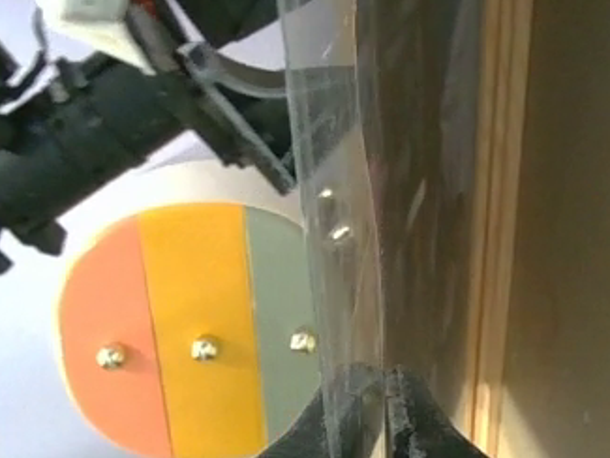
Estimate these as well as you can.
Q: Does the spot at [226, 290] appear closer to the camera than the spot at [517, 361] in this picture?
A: no
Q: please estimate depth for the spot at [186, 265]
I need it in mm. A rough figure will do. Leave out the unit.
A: 638
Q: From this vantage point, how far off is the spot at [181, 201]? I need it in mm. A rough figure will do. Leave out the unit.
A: 628
